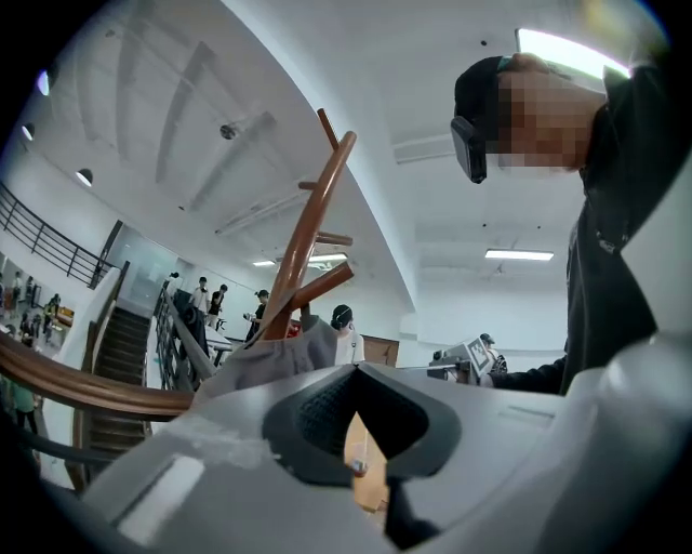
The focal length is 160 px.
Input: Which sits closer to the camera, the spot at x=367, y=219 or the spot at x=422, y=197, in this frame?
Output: The spot at x=367, y=219.
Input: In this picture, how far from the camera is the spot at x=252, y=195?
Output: 9.4 feet.
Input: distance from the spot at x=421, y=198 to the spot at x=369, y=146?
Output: 4.7 feet.
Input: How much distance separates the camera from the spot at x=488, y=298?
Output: 10.1 feet.
